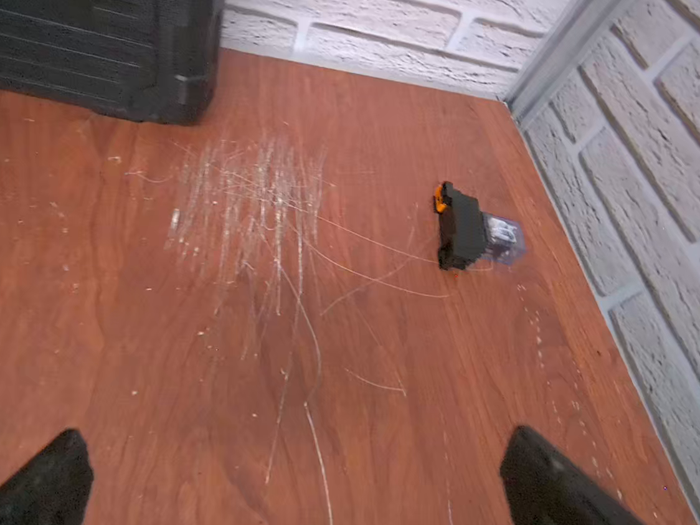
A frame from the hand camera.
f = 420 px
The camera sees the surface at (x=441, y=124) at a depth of 45 centimeters.
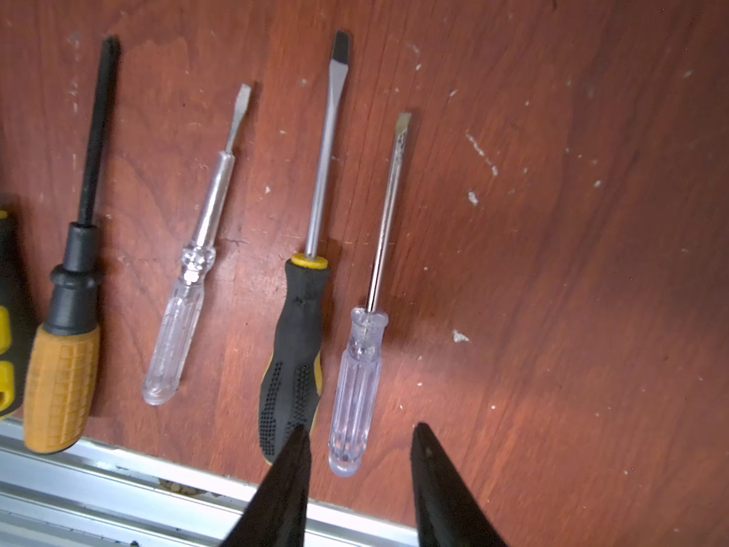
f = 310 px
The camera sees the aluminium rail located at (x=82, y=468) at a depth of 16 centimeters.
